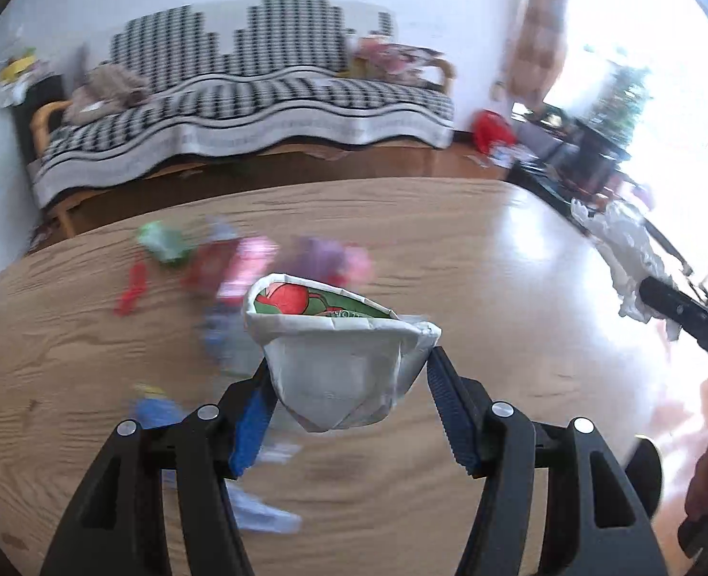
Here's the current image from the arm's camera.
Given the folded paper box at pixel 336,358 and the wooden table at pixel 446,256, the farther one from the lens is the wooden table.
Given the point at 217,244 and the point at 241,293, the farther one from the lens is the point at 217,244.
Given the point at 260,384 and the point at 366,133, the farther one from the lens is the point at 366,133.
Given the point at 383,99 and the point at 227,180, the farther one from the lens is the point at 227,180.
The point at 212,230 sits 0.34 m from the camera.
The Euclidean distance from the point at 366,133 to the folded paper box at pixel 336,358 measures 1.04 m.
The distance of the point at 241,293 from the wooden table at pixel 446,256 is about 0.25 m.
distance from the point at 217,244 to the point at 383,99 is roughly 0.95 m
